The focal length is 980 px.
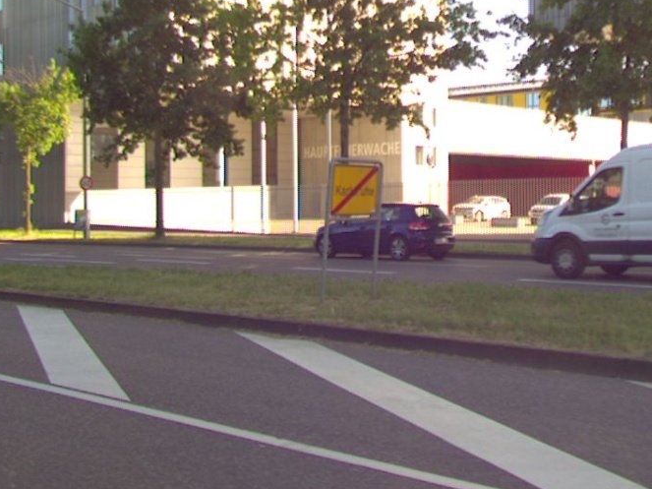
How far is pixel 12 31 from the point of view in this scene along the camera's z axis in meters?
60.2

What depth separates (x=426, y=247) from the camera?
78.2 feet

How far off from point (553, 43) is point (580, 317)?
1654cm

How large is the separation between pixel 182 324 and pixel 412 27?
1948 centimetres

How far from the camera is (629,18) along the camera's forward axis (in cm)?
2267

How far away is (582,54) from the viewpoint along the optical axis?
78.8 feet

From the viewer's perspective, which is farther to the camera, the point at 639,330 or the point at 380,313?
the point at 380,313

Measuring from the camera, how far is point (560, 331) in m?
8.54

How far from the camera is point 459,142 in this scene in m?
66.6

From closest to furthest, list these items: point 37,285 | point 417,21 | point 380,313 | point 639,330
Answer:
point 639,330 < point 380,313 < point 37,285 < point 417,21

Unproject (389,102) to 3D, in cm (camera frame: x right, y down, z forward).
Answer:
(217, -462, 3266)

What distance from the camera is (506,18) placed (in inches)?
924

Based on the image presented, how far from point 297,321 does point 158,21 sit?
26.9m

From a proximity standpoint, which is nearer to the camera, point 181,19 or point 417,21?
point 417,21

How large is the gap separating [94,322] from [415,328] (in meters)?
4.31

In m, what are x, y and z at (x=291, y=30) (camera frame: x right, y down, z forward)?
(-1.02, -6.36, 29.91)

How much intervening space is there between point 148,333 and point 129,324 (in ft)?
3.20

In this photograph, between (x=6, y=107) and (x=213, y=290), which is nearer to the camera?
(x=213, y=290)

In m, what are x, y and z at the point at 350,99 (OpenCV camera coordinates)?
(0.81, -4.39, 30.33)

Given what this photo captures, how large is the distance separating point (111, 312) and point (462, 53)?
20.2 meters

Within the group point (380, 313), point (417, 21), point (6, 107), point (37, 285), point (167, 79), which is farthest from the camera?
point (6, 107)

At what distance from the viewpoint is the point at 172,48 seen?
119 ft

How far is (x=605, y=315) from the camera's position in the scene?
9.49m
